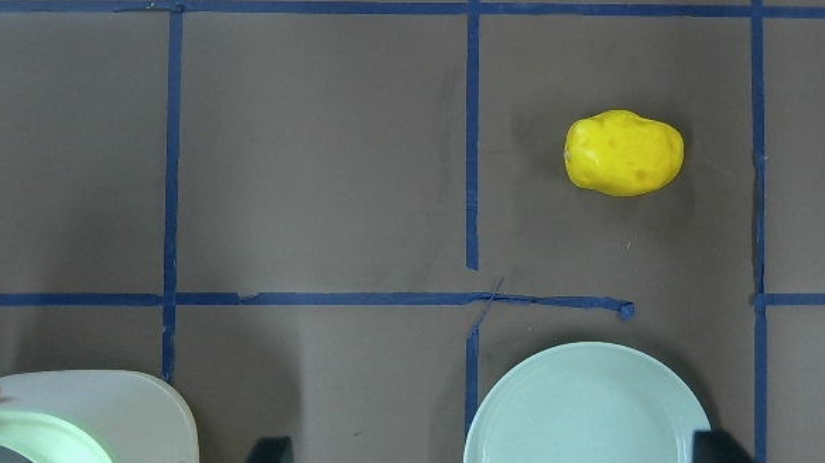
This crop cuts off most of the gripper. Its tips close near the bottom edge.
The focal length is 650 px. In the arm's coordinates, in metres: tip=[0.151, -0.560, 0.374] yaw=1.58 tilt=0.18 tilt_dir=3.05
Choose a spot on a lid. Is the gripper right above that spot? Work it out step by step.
Lid: pixel (579, 443)
Going straight down, the gripper lands at: (449, 320)
Error right in the picture ≈ 0.102 m
Error up in the picture ≈ -0.100 m
Picture right, in the arm's axes = (cos(yaw), sin(yaw)) = (cos(1.58), sin(1.58)) = (-0.009, 1.000)
Picture up, in the arm's axes = (-sin(yaw), cos(yaw)) = (-1.000, -0.009)
Move = error right × picture right + error up × picture up = 0.102 × (-0.009, 1.000) + (-0.100) × (-1.000, -0.009) = (0.099, 0.103) m
Goal = tip + move = (0.151, -0.560) + (0.099, 0.103) = (0.250, -0.457) m
Length of the move = √(0.099² + 0.103²) = 0.143 m
Lined up (within 0.02 m)? 0.143 ≥ 0.02, so no
